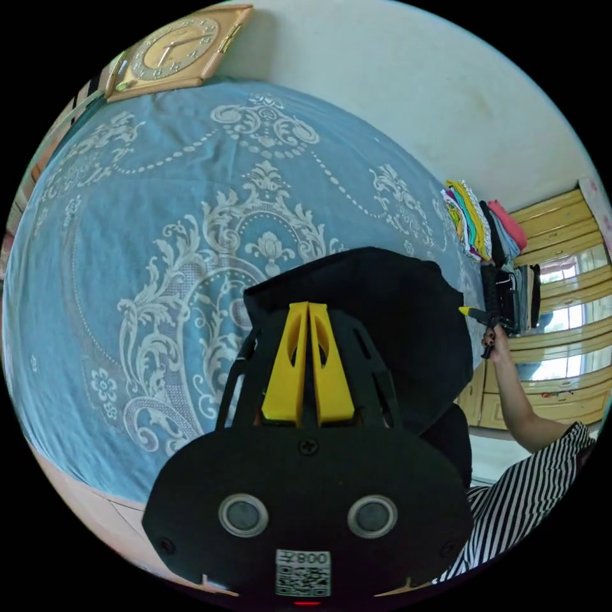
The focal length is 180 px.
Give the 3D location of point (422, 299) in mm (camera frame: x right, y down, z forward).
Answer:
(227, -23, 316)

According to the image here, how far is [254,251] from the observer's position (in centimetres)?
19.3

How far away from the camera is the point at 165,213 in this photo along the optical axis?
0.488 ft

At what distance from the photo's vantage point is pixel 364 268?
0.835 feet

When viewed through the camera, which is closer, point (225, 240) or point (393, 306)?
point (225, 240)

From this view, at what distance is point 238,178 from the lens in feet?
0.636

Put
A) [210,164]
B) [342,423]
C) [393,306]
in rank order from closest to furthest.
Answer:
[342,423]
[210,164]
[393,306]

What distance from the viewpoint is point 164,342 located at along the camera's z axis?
0.455ft

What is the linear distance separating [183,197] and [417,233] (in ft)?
1.582

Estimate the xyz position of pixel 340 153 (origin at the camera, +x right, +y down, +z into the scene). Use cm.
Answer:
(6.6, -34.1, 29.5)

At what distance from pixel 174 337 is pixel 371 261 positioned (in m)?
0.276

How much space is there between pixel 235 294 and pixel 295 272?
7.4 cm

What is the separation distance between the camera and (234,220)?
0.187 m

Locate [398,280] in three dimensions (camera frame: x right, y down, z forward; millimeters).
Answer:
(155, -53, 287)

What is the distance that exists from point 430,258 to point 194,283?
19.70 inches

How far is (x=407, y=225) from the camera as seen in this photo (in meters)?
0.360

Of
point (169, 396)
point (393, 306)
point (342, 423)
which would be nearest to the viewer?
point (342, 423)

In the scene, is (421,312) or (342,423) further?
(421,312)

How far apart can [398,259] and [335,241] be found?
0.134 metres

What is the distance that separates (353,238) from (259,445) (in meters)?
0.285

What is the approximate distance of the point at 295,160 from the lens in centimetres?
24.0

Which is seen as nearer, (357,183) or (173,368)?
(173,368)

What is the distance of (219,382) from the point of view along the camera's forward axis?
0.155m
